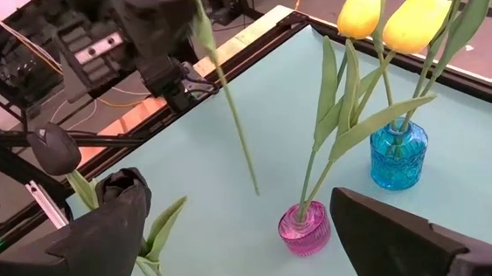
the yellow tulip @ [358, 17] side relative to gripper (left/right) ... right
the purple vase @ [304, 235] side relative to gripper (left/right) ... right
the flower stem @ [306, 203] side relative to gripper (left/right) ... right
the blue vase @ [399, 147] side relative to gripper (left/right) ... right
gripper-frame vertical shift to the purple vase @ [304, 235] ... down: 6.5 inches
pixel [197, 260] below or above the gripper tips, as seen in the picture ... below
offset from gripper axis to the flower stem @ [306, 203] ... right: 3.9 inches and down: 5.0 inches
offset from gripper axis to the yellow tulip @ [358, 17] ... right: 4.6 inches and up: 3.2 inches
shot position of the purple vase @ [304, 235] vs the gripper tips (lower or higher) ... lower
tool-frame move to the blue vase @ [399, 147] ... right: 8.5 inches, down: 2.4 inches and forward: 9.2 inches
